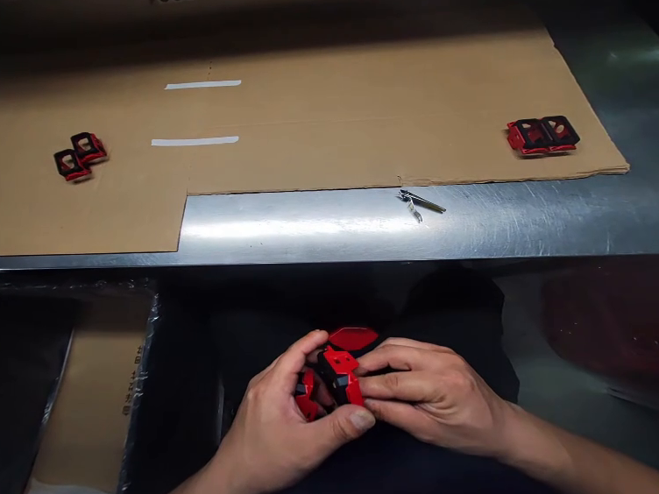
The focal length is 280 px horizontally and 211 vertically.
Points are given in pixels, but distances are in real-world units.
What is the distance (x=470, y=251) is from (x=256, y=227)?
0.826ft

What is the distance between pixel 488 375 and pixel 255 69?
75.4 centimetres

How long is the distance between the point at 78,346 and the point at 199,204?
0.639 meters

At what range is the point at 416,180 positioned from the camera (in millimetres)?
353

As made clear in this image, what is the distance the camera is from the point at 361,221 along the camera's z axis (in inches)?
13.33

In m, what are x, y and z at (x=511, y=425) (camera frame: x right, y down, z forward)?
(0.128, 0.168, 0.225)

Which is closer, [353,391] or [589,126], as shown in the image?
[353,391]

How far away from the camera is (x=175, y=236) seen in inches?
13.12

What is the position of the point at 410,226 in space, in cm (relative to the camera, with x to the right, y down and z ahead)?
(9.5, -3.4, 33.8)

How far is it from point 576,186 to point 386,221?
0.768 feet

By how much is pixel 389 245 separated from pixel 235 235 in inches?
7.29

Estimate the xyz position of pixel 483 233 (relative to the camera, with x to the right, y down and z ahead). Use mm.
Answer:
(175, -22, 336)

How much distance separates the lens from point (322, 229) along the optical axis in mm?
334

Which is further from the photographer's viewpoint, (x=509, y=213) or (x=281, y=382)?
(x=509, y=213)

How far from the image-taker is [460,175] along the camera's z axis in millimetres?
355

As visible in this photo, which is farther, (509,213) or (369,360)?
(509,213)

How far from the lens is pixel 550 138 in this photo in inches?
13.81

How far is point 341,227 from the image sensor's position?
0.335 m

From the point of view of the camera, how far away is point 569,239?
33.7 centimetres

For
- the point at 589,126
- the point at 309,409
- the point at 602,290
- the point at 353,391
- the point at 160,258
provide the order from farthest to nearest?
the point at 602,290, the point at 589,126, the point at 160,258, the point at 309,409, the point at 353,391

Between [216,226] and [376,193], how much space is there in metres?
0.210

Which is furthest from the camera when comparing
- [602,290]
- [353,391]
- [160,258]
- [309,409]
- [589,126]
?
[602,290]

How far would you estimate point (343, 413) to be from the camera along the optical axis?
0.195m
